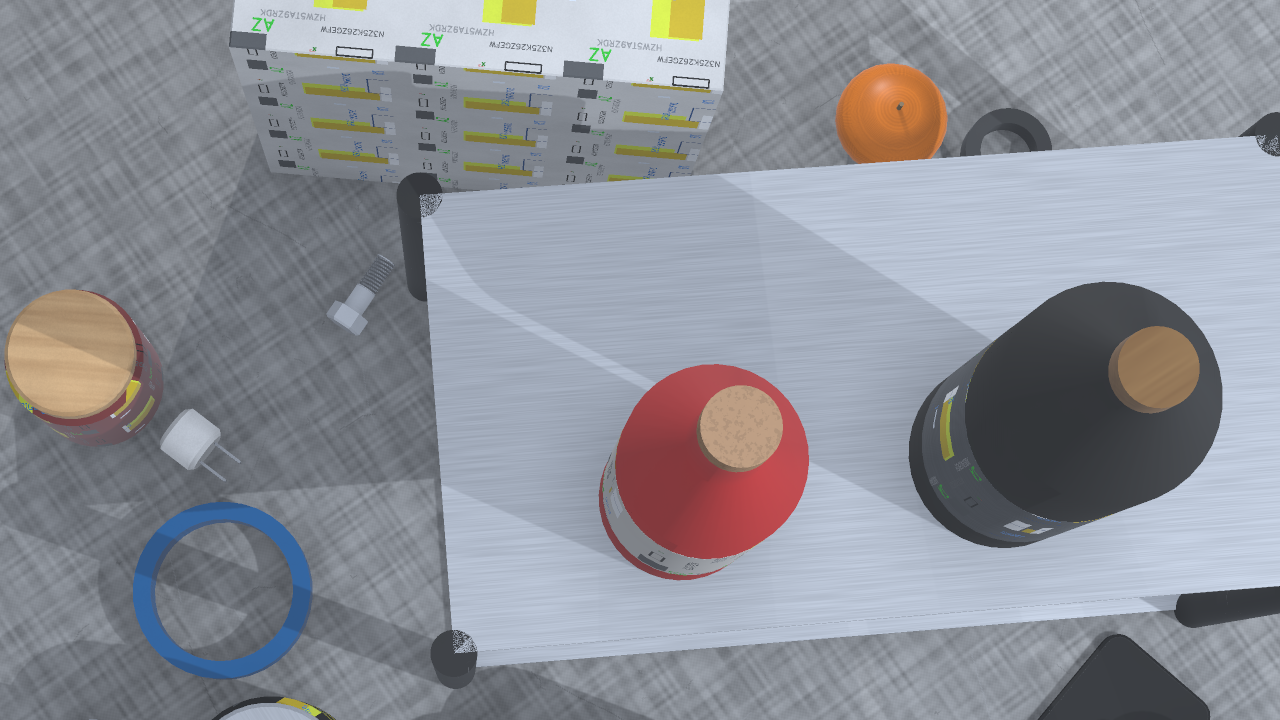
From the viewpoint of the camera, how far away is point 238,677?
1569 millimetres

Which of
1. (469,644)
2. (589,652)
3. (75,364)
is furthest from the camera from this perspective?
(589,652)

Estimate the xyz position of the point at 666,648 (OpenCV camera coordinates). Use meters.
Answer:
(0.014, 0.157, 1.592)

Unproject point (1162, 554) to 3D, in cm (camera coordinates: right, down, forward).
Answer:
(24.4, 9.1, 136.0)

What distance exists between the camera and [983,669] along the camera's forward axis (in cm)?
160.6

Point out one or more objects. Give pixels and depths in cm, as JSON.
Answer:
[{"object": "jar", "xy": [83, 367], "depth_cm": 147.1}, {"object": "bottle", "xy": [703, 472], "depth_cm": 110.0}]

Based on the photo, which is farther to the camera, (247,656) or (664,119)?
(247,656)

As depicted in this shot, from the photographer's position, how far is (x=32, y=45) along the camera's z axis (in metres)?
1.620

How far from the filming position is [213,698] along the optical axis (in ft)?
5.180

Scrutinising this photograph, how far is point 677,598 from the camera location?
1344 mm

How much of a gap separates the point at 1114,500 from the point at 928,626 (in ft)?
1.601

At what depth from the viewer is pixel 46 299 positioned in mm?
1474

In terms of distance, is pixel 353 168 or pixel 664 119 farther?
pixel 353 168

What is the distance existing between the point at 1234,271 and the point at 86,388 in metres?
0.570

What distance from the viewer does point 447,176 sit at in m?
1.592

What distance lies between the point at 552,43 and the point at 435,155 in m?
0.213

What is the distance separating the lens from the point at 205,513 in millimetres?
1568

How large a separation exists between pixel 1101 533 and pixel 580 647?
34.5cm
